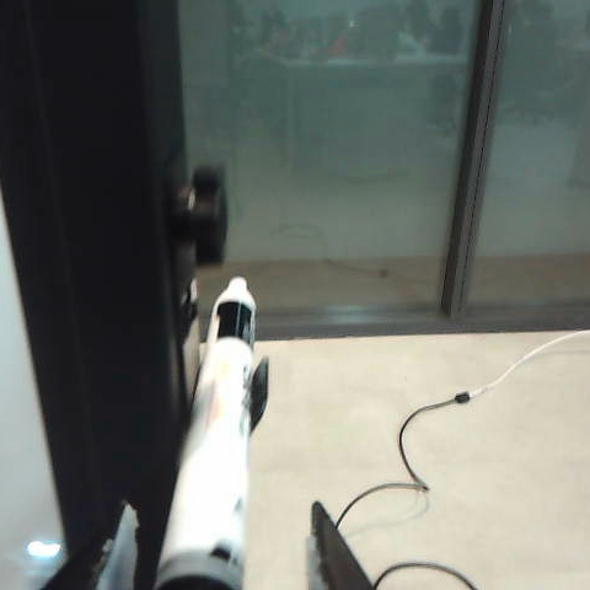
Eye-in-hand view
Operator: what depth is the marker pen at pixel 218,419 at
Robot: ~12.9 centimeters
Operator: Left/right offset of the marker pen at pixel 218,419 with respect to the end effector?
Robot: left by 0.5 centimeters
